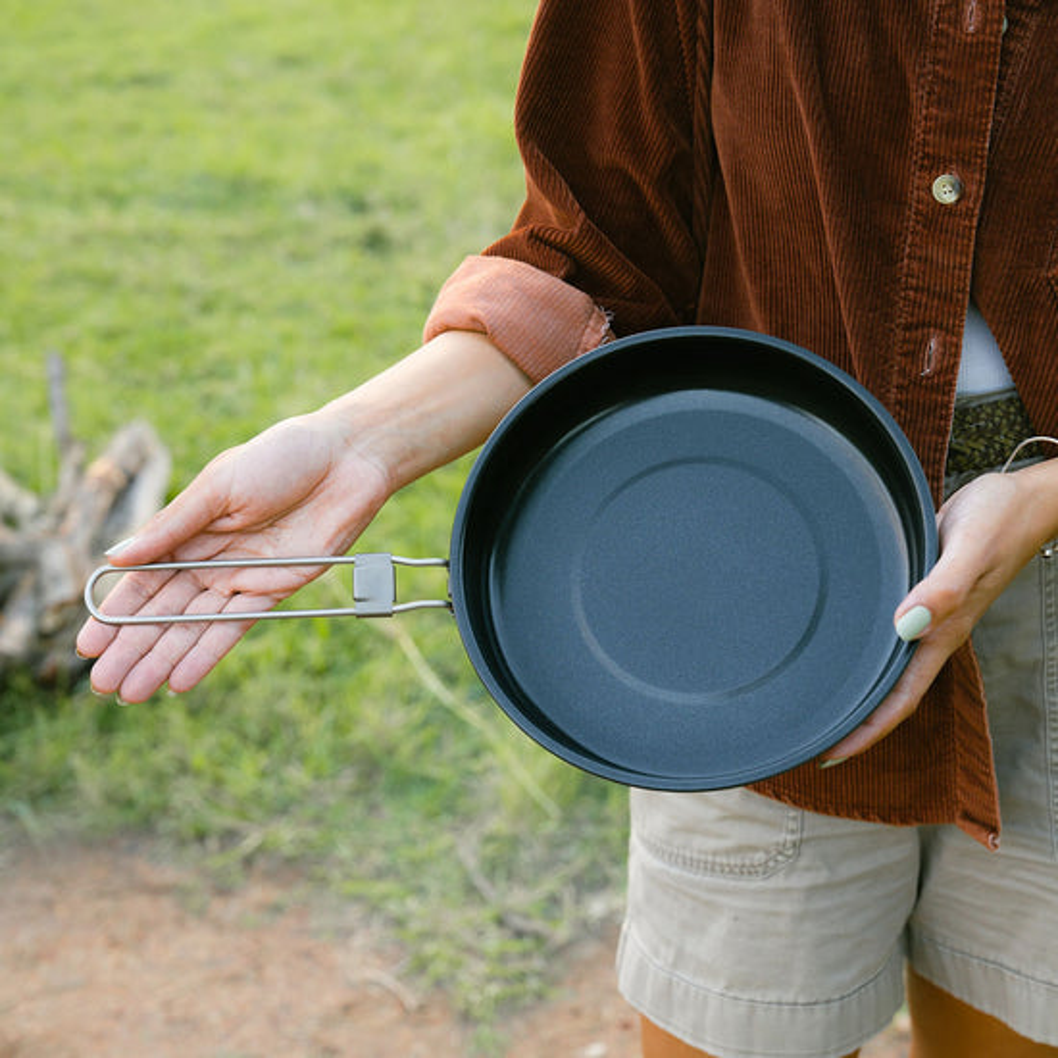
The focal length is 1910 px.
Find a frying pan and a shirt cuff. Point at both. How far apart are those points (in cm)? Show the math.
Frying pan: pixel (680, 558), depth ~ 81.1 cm
Shirt cuff: pixel (520, 314), depth ~ 83.1 cm
Difference in the image plane ~ 12.6 cm
Depth difference = 83.1 - 81.1 = 2.0 cm
Distance = sqrt(difference in the image plane**2 + depth difference**2) = sqrt(12.6**2 + 2.0**2) = 12.8 cm
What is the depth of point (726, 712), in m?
0.799
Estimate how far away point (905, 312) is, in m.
0.787
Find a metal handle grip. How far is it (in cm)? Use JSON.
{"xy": [362, 587], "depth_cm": 78.7}
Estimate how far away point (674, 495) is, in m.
0.817
